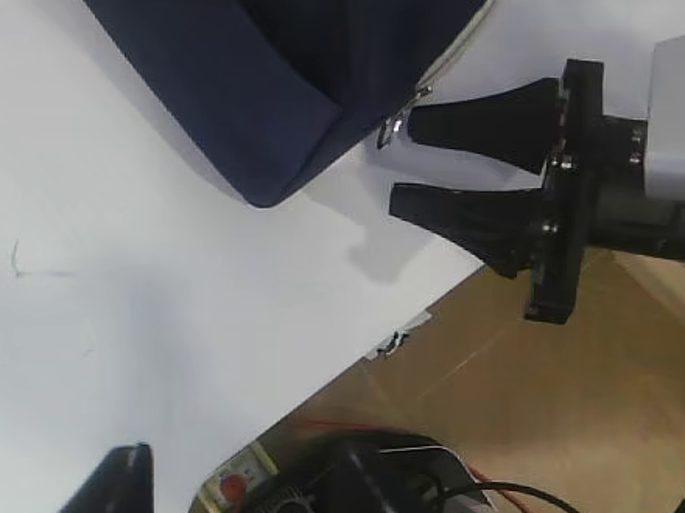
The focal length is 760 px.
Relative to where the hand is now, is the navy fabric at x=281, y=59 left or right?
right
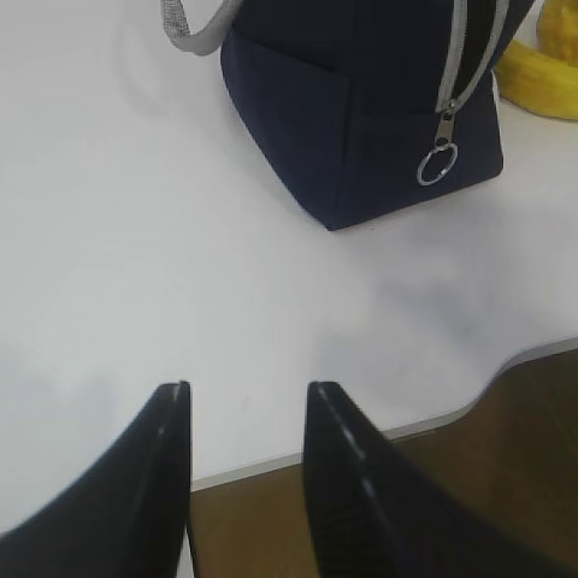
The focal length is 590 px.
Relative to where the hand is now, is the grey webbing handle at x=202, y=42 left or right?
left
